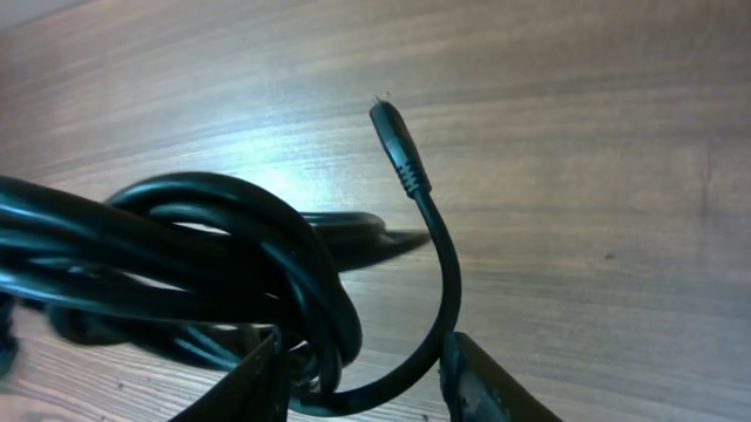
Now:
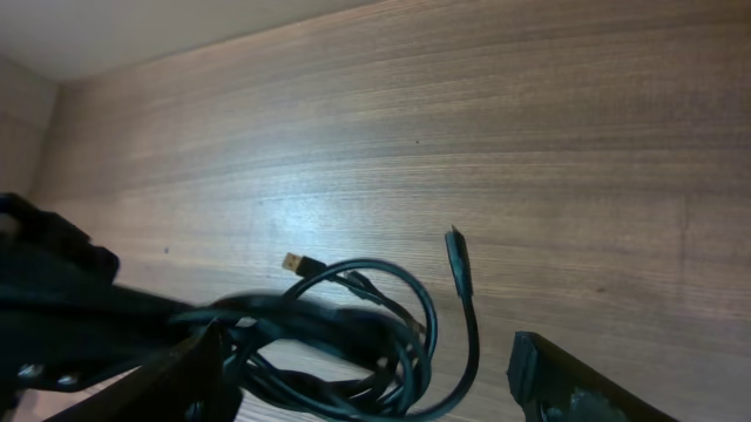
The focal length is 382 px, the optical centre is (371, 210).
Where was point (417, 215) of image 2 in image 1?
[393, 181]
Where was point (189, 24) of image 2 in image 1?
out of view
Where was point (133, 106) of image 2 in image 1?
[47, 70]
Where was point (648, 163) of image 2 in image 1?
[663, 104]
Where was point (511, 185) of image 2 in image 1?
[501, 140]
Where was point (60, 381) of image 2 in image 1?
moved
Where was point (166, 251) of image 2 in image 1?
hidden
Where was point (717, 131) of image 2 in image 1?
[748, 59]
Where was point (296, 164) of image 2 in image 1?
[248, 130]
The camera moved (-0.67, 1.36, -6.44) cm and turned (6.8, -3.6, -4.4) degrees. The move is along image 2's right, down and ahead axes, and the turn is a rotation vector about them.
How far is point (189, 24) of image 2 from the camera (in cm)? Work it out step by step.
Match in image 1: out of view, so can't triangulate
Depth ≈ 61.7 cm
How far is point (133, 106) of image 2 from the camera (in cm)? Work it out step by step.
Match in image 1: (47, 70)
Lens distortion: small
Corrected for the turn = (47, 70) rotated by (-6.8, 3.6, 4.4) degrees = (106, 104)
Parallax in x = 106 - 133 = -27 px
Pixels from centre = 106 - 371 = -265 px
Depth = (focal length · move right - pixels from centre · move ahead) / parallax = (382 · (-0.67) - (-265) · (-6.44)) / (-27) = (-255.94 - 1706.6) / (-27) = -1962.54 / (-27) = 72.7 cm
